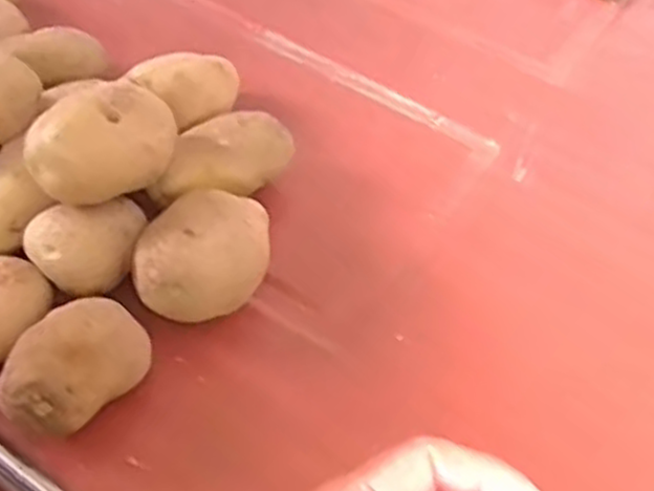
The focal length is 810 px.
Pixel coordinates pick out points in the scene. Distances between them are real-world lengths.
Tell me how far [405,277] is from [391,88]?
0.16 m

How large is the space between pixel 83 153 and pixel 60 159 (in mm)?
11

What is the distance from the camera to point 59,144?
380 millimetres

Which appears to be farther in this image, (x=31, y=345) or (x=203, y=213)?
(x=203, y=213)

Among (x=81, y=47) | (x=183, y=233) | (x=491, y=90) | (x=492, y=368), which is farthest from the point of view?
(x=491, y=90)

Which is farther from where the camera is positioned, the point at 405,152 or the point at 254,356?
the point at 405,152

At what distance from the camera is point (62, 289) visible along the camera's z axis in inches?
15.95

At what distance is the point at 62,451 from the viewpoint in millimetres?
376

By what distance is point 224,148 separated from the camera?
1.493 ft

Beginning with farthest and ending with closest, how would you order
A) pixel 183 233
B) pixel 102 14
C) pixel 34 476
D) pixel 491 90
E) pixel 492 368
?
1. pixel 102 14
2. pixel 491 90
3. pixel 492 368
4. pixel 183 233
5. pixel 34 476

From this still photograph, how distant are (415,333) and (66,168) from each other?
0.20 meters

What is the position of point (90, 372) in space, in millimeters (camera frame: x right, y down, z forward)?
(-107, 58, 364)

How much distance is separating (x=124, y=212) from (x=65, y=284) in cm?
4.9

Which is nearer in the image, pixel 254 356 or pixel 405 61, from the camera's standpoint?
pixel 254 356

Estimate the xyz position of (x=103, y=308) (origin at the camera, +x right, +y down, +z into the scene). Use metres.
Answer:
(-0.109, 0.031, 0.390)

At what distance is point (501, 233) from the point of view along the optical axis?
19.52 inches

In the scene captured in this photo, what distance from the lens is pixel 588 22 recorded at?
64.0 centimetres

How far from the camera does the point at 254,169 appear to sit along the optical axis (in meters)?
0.47

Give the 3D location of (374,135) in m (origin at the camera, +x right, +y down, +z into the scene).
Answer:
(0.032, -0.073, 0.536)

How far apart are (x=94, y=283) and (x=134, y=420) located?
0.07m

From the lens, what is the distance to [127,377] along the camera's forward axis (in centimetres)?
38.2

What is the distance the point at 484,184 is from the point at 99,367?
27.2 cm

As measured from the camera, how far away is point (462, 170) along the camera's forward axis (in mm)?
524
